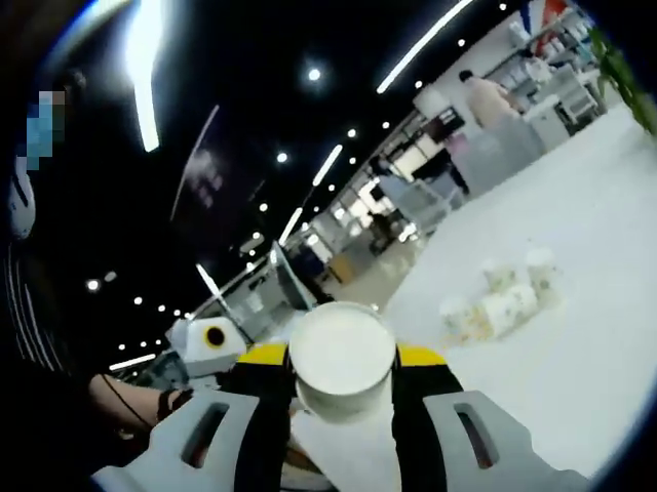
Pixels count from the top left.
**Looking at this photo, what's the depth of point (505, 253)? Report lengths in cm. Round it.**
around 42 centimetres

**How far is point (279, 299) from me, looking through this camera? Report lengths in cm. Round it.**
around 573 centimetres

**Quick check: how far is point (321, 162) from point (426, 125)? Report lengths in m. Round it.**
around 2.70 metres

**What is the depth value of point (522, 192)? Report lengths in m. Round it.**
around 0.56 metres

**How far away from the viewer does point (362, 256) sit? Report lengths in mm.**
around 5455 millimetres

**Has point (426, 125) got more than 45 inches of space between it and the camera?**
yes

